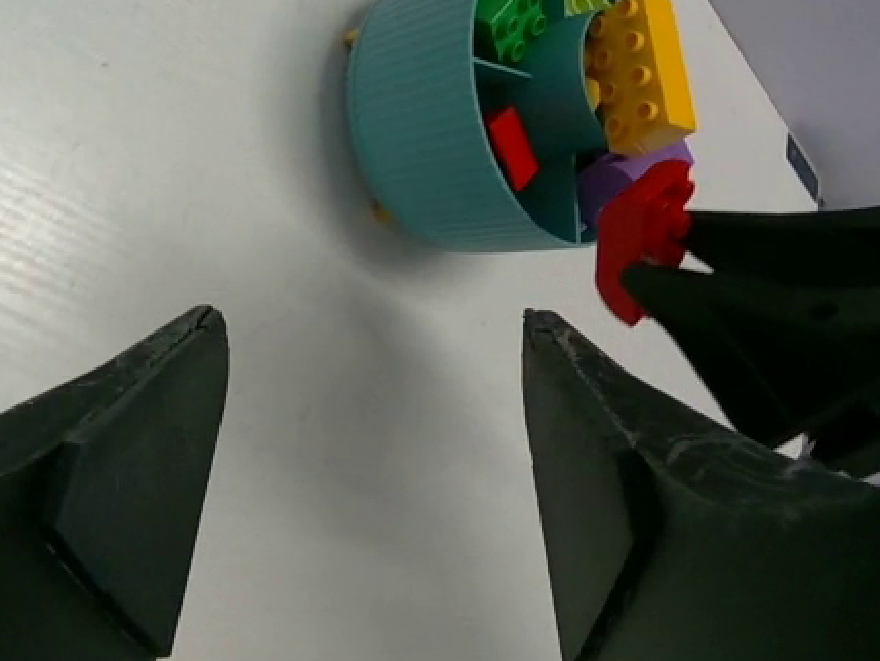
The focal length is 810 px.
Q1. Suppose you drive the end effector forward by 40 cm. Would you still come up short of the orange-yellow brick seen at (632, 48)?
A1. No.

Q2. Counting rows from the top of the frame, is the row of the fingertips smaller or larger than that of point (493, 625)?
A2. Smaller.

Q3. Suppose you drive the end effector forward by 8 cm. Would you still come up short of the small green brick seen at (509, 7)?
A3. Yes.

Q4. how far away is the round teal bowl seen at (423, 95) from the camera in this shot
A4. Approximately 33.4 cm.

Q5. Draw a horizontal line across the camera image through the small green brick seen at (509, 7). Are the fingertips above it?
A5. No.

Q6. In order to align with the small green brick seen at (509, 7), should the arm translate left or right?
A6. Right.

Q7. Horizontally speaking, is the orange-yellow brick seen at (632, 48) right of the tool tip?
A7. Yes.

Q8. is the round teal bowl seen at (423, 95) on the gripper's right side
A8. Yes.

